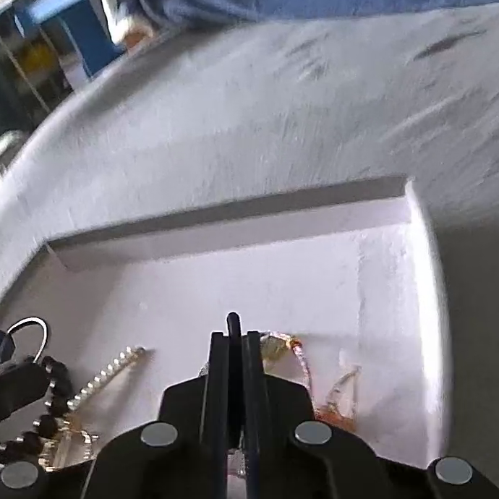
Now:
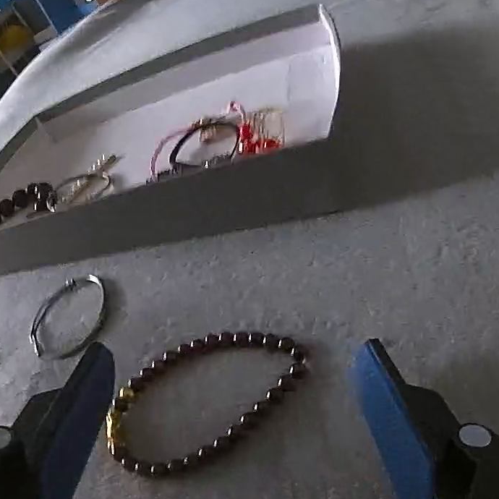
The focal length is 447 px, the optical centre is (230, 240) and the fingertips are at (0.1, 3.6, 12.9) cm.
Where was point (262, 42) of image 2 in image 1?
[328, 210]
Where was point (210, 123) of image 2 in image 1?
[266, 342]
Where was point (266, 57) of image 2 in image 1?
[331, 227]
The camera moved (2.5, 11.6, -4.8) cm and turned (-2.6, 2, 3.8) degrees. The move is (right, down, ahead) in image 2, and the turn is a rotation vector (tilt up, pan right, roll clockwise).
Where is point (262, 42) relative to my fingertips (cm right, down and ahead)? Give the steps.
Same point in image 1: (328, 210)
Lens distortion: too large to triangulate
Depth by eye ≈ 31.4 cm
Right of the camera ≈ 2.4 cm
Down from the camera ≈ -15.0 cm
Offset = (right, down, depth) - fingertips = (2.4, -15.0, 31.4) - (0.1, 3.6, 12.9) = (2.3, -18.6, 18.5) cm
Would the fingertips close on that exact spot? no
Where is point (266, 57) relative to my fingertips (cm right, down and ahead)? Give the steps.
Same point in image 1: (331, 227)
Lens distortion: too large to triangulate
Depth by eye ≈ 32.1 cm
Right of the camera ≈ 2.8 cm
Down from the camera ≈ -14.0 cm
Offset = (right, down, depth) - fingertips = (2.8, -14.0, 32.1) - (0.1, 3.6, 12.9) = (2.7, -17.6, 19.2) cm
Would the fingertips close on that exact spot? no
